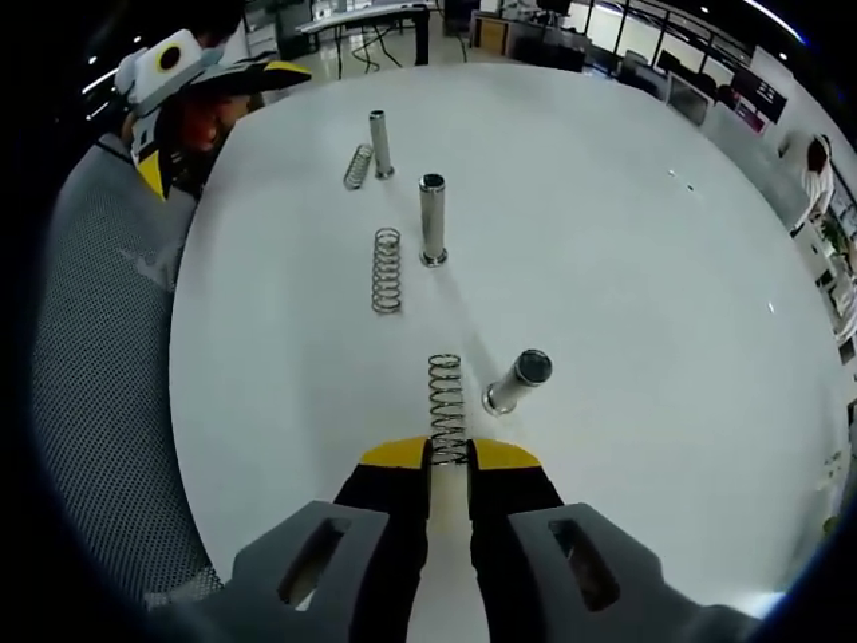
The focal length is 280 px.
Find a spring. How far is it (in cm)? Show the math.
Pixel: (445, 367)
Edge pixels: (430, 409), (463, 408)
Size in the image = sqrt((463 - 430)^2 + (409 - 408)^2) = 33 px
Actual size ≈ 1.6 cm
Depth = focal length * actual size / size in the image = 280 * 1.6 / 33 = 13.6 cm
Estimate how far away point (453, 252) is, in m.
0.174
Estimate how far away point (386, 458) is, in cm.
8.8
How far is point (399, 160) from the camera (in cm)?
22.6
